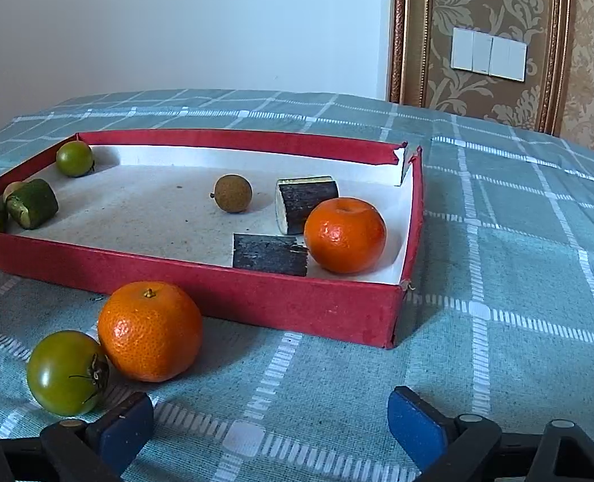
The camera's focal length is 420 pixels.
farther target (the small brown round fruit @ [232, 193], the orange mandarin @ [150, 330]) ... the small brown round fruit
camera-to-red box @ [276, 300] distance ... 7 in
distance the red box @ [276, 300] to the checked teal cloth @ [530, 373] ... 5 in
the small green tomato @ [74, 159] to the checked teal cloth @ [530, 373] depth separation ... 7 in
